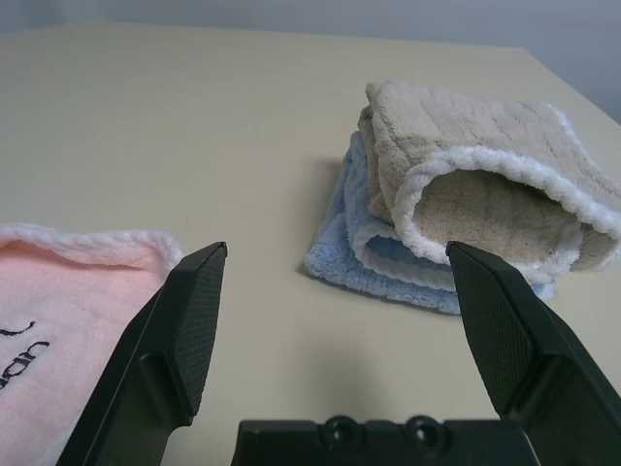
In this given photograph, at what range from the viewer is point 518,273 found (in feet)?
0.323

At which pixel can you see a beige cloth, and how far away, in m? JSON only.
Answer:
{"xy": [486, 184], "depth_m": 0.182}

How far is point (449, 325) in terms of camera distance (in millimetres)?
206

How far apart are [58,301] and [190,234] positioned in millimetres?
87

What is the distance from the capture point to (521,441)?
6.1cm

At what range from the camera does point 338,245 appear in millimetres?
226

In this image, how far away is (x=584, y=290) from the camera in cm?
23.8

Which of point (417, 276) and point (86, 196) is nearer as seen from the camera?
point (417, 276)

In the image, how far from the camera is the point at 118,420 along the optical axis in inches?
2.65

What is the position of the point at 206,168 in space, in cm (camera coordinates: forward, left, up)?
(33.4, 8.7, 5.6)

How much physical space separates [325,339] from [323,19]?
79.4 cm

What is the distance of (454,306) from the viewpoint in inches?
8.20

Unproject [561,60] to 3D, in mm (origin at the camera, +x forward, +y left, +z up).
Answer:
(804, -545, 366)

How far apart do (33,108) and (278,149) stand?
0.295 meters

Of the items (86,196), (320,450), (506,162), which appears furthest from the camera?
(86,196)

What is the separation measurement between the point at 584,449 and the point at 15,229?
0.262 meters

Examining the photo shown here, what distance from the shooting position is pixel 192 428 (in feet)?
0.506
